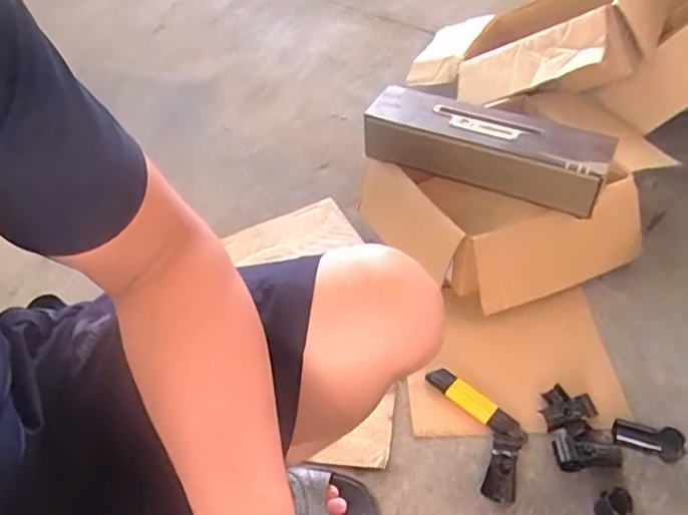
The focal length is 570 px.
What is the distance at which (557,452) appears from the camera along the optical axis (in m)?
0.731

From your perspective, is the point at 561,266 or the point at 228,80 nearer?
the point at 561,266

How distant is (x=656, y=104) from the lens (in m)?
1.063

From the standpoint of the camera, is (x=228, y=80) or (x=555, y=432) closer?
(x=555, y=432)

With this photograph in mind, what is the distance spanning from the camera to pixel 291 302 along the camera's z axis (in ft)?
1.404

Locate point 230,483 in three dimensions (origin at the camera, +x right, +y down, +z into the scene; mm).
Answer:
(-64, 128, 320)

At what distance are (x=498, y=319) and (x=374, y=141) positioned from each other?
365mm

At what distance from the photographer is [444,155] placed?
2.966 feet

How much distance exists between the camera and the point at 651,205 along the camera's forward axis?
3.423 ft

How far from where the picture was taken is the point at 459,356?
0.848 metres

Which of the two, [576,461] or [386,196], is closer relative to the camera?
[576,461]

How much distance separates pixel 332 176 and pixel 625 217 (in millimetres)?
548

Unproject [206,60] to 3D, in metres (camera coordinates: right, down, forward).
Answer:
(-0.423, -0.605, 1.743)

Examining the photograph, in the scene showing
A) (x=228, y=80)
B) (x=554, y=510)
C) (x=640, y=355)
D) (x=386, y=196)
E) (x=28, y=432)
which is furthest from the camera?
(x=228, y=80)

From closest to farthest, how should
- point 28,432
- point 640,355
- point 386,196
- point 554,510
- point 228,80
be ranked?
point 28,432 → point 554,510 → point 640,355 → point 386,196 → point 228,80

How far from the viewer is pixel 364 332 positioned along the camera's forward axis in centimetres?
40.6

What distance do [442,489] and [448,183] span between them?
1.546ft

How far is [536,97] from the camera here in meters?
1.109

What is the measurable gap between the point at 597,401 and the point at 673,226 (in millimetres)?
475

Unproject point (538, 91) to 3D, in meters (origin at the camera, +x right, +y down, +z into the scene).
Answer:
(0.376, -0.322, 1.101)

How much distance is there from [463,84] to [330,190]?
402 mm

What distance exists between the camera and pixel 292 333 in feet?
1.378

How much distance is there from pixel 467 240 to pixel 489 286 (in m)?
0.097
